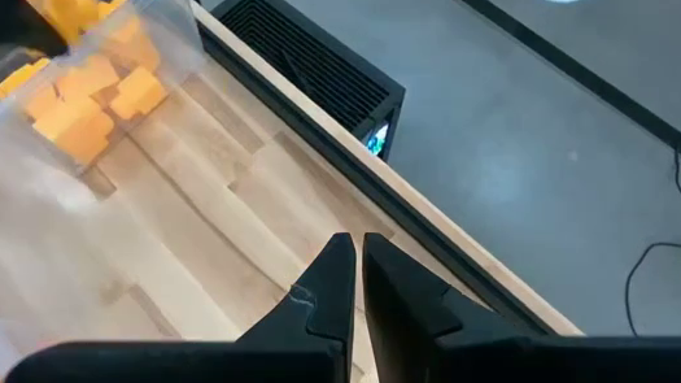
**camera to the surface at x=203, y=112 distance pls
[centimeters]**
48.7 cm.

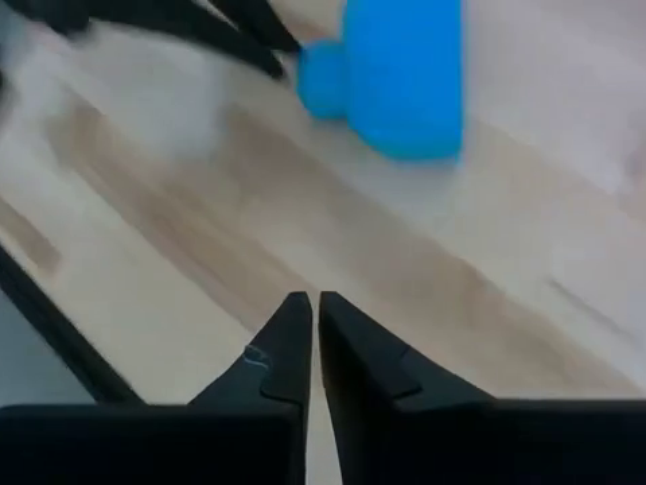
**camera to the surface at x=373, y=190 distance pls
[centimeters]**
17.9 cm.

